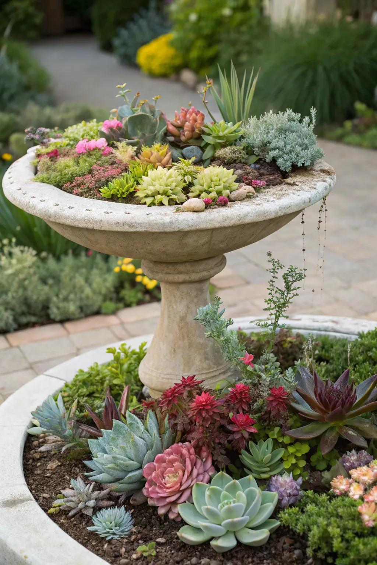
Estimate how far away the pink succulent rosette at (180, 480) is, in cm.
228.9
